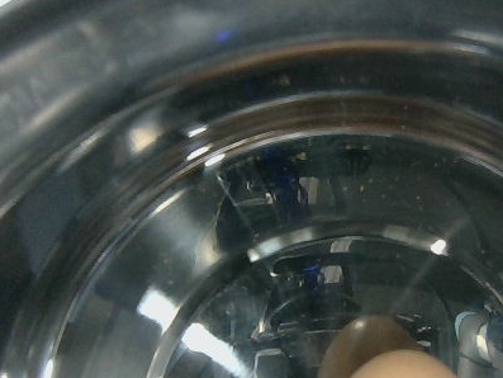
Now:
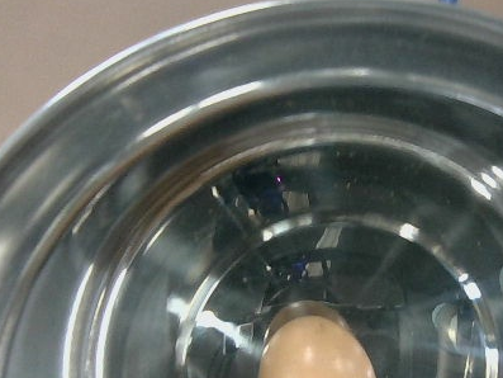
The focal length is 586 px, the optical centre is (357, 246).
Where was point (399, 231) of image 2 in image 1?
[429, 243]
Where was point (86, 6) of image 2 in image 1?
out of view
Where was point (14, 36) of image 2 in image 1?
out of view
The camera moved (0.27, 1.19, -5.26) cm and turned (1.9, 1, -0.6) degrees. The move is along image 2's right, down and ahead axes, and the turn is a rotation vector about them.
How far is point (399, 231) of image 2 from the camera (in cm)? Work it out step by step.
In image 1: (429, 243)
Lens distortion: small
Corrected for the turn = (429, 243) rotated by (-1.9, -1, 0.6) degrees = (419, 263)
Parallax in y = 263 - 231 = 32 px
Pixels from centre = 263 - 246 = 17 px
Depth = (focal length * move down - pixels from centre * move ahead) / parallax = (586 * 1.19 - 17 * (-5.26)) / 32 = (697.34 - (-89.42)) / 32 = 786.76 / 32 = 24.6 cm
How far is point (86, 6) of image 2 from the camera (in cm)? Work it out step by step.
In image 1: out of view, so can't triangulate
Estimated depth ~ 26.4 cm
